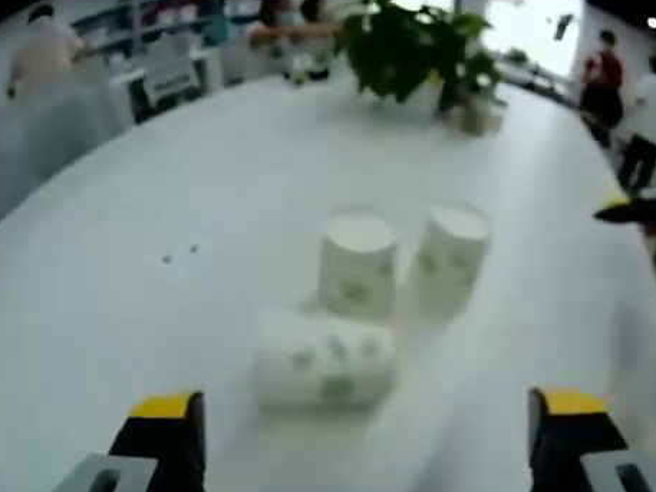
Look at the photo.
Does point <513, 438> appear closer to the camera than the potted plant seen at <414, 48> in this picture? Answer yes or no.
yes
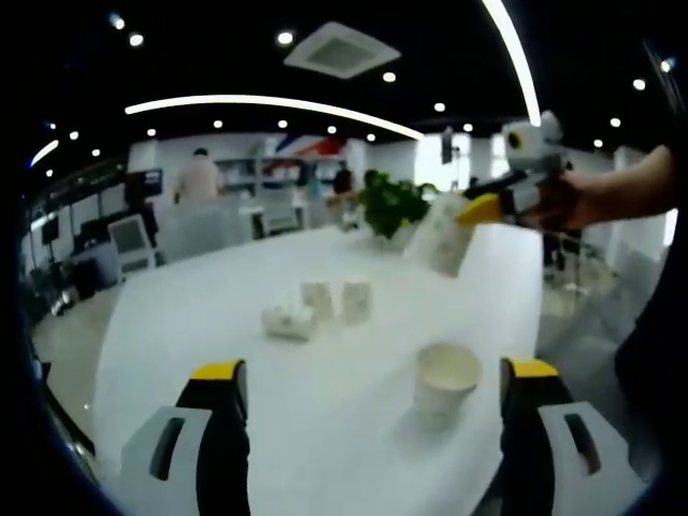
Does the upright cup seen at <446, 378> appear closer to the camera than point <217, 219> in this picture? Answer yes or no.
yes
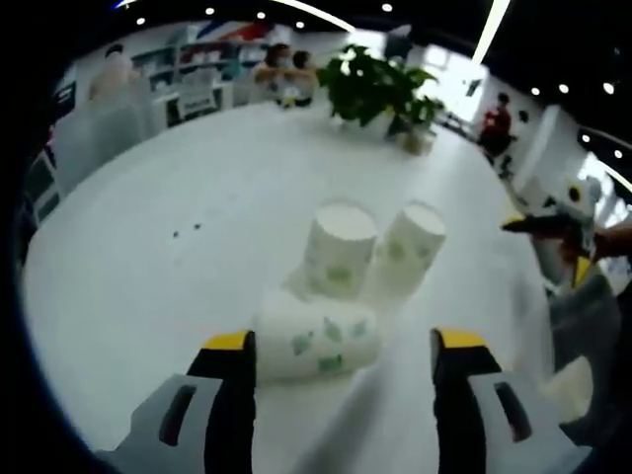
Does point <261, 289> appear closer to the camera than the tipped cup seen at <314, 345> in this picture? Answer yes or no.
no
